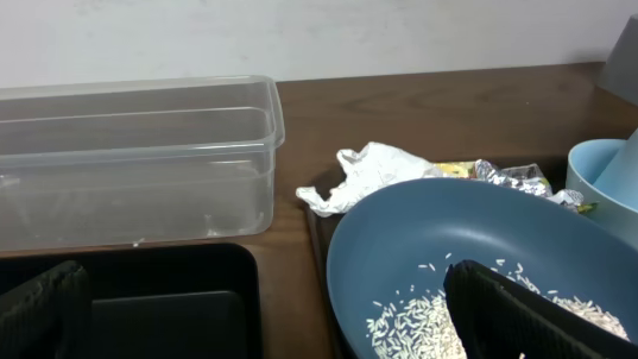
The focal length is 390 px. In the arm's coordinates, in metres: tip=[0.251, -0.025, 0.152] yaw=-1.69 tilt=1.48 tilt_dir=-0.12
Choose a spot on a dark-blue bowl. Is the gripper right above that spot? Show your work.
Dark-blue bowl: at (425, 218)
Going straight down, the gripper lands: below the image
Offset right in the image ≈ 0.126 m
Offset up in the image ≈ 0.172 m
Image right, in the arm's axes = (cos(yaw), sin(yaw)) = (cos(-1.69), sin(-1.69)) = (-0.119, -0.993)
Image up, in the arm's axes = (-sin(yaw), cos(yaw)) = (0.993, -0.119)
Move = offset right × image right + offset up × image up = 0.126 × (-0.119, -0.993) + 0.172 × (0.993, -0.119) = (0.156, -0.146) m
New position = tip + move = (0.251, -0.025) + (0.156, -0.146) = (0.407, -0.171) m
Length of the move = √(0.156² + (-0.146)²) = 0.214 m
Lined up (within 0.02 m)? 0.214 ≥ 0.02, so no
